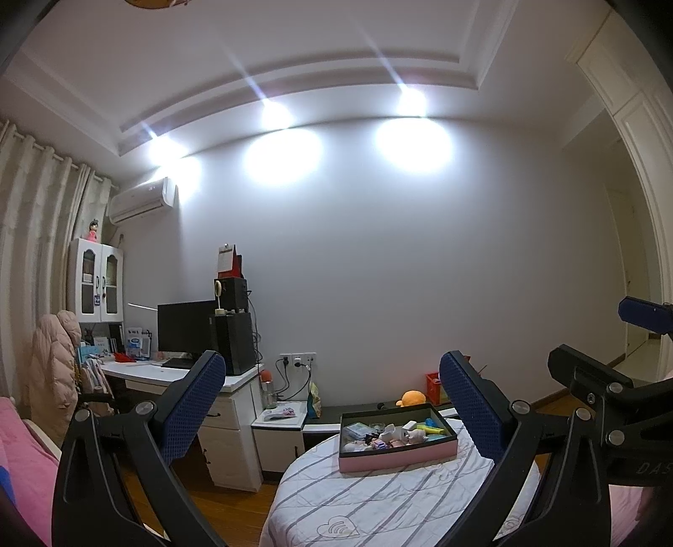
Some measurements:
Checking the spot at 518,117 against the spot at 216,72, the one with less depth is the spot at 216,72.
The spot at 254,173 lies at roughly 1.88 m from the camera.
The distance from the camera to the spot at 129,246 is 1.95 m.
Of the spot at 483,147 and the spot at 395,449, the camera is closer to the spot at 395,449.
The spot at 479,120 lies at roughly 1.79 m from the camera.
